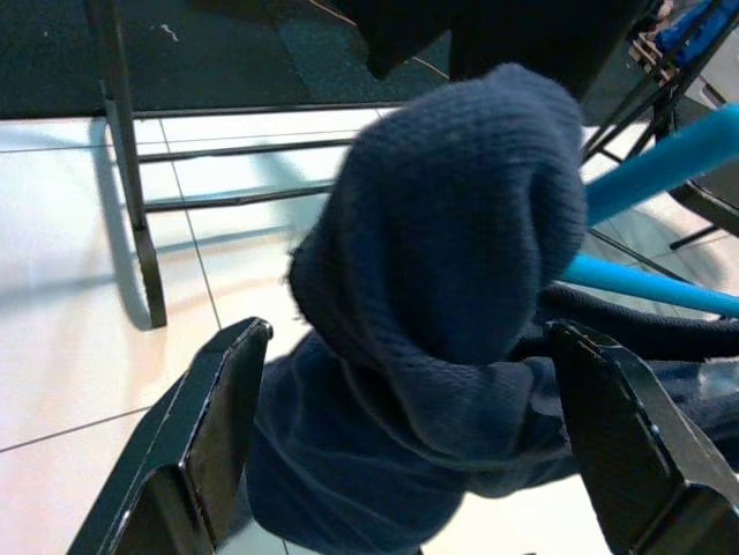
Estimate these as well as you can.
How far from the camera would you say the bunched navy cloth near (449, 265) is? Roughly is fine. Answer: ~3 in
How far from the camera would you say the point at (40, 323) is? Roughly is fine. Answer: ~29 in
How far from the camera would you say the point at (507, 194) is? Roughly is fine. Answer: ~3 in
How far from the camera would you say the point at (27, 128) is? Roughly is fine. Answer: ~35 in
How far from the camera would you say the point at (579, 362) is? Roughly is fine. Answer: ~4 in
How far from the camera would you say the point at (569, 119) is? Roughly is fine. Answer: ~3 in
